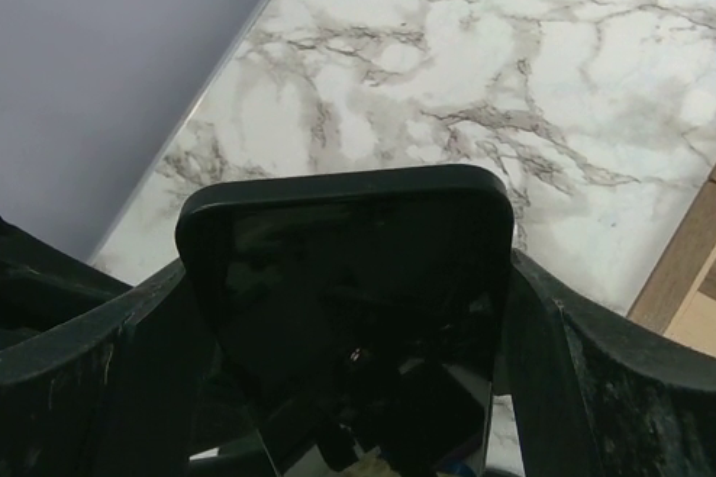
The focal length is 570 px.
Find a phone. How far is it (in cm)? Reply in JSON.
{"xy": [351, 292], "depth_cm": 12.5}
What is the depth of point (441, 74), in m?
0.433
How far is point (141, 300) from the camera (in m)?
0.108
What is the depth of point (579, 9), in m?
0.407
